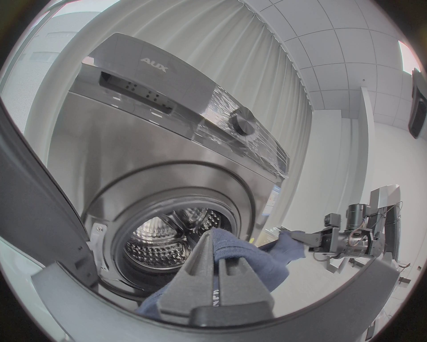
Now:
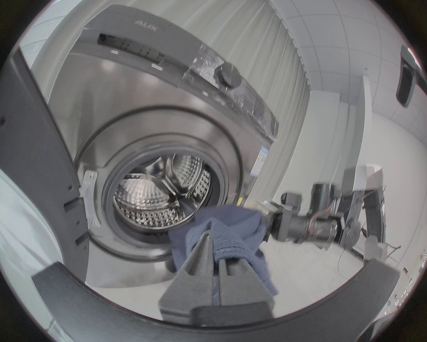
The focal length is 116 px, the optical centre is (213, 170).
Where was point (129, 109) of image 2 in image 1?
[139, 165]
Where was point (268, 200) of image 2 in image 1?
[276, 226]
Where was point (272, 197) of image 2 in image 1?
[281, 223]
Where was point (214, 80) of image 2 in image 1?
[229, 128]
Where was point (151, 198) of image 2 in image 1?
[158, 232]
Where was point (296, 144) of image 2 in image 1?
[302, 167]
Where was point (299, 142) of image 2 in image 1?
[305, 165]
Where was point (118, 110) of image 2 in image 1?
[127, 167]
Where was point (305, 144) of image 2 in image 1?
[312, 167]
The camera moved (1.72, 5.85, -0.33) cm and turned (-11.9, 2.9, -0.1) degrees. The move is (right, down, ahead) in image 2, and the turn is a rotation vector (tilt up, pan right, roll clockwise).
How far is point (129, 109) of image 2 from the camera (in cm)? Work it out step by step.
Match in image 1: (139, 165)
Lens distortion: too large to triangulate
Estimated depth ≈ 14.3 cm
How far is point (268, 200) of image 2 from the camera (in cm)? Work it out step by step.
Match in image 1: (276, 226)
Lens distortion: too large to triangulate
Estimated depth ≈ 224.0 cm
